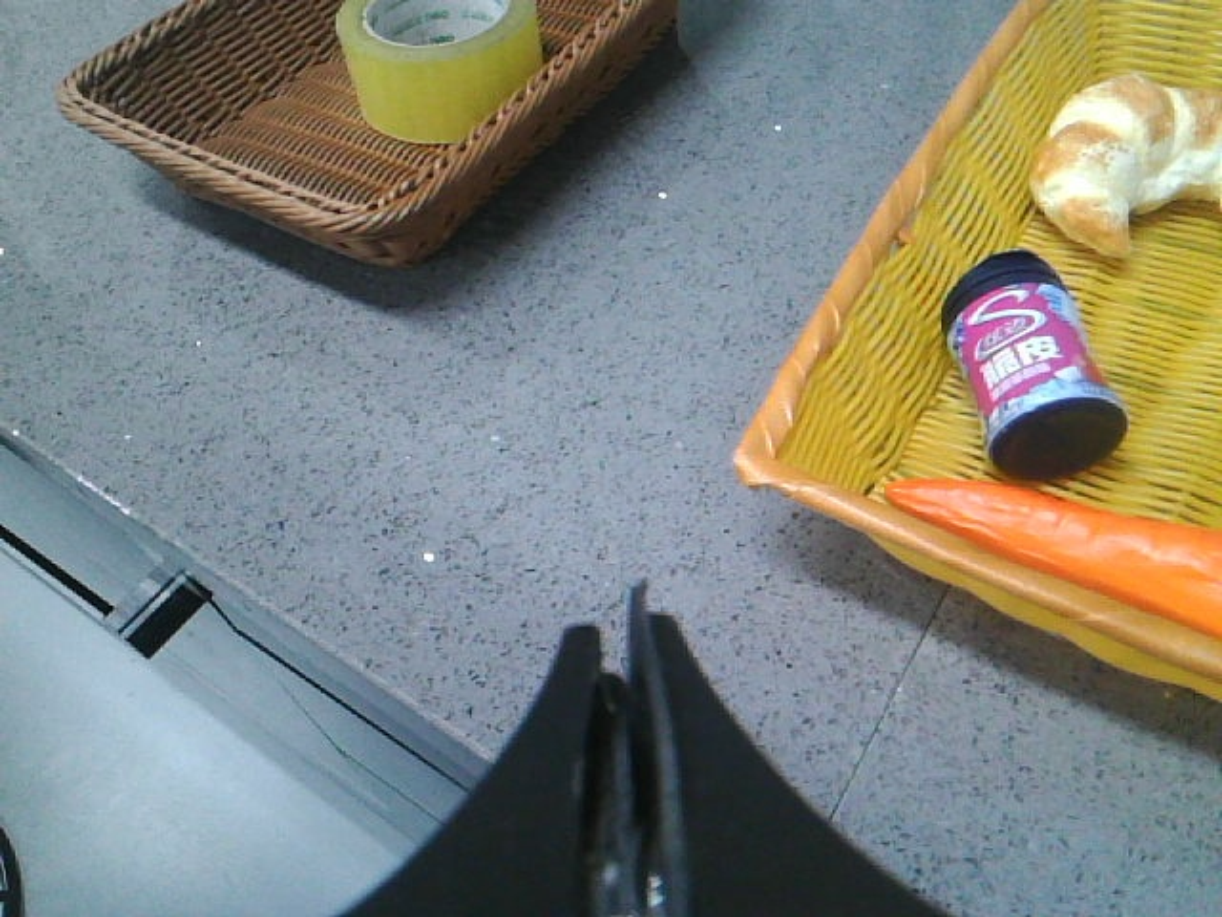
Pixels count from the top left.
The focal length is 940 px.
Prompt: What's the range from the camera to the tape?
Response: 0.489 meters

Prompt: Give me the range from the camera to the brown wicker basket located at 226,94.
Response: 0.561 meters

Prompt: The small can — how long is it?
Response: 0.087 meters

Prompt: how far away is the yellow basket located at 867,409 from the camera in this shot
Response: 0.358 meters

